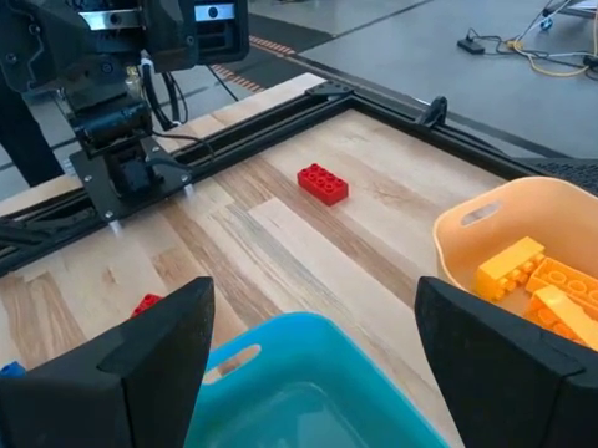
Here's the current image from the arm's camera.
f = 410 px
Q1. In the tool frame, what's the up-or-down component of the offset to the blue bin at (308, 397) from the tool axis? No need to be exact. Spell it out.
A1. down: one hundred eighty-four millimetres

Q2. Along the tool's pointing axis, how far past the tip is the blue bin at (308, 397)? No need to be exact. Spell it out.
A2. one hundred fifty-five millimetres

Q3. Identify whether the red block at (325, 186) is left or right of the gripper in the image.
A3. right

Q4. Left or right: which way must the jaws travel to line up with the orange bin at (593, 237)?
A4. right

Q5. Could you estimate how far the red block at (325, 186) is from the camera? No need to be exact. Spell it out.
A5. four hundred ninety-two millimetres

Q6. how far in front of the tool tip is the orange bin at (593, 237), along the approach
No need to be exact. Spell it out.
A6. two hundred twenty-four millimetres

